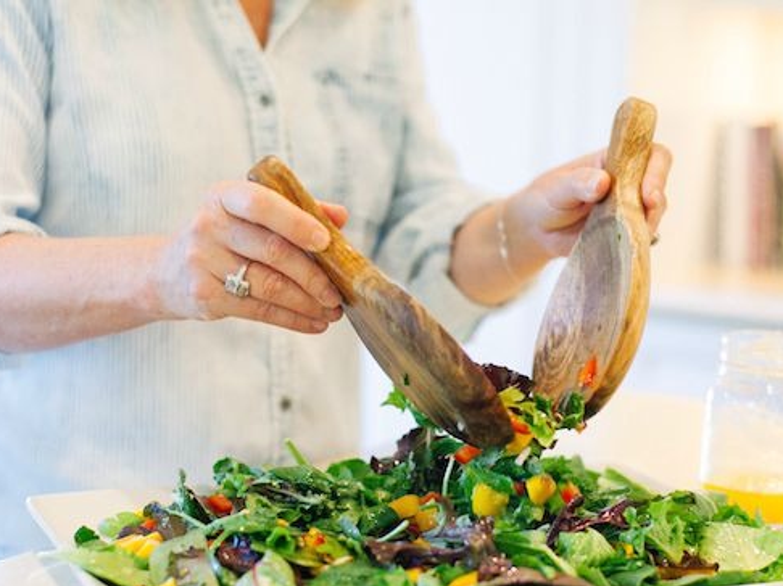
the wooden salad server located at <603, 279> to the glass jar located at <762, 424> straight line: 0.15 m.
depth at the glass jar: 1.34 m.
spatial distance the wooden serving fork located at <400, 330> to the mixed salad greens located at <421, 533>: 0.12 m.
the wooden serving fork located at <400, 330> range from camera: 1.17 m.
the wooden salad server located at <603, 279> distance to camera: 1.29 m.
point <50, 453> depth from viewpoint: 1.51 m.
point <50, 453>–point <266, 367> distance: 0.18 m.
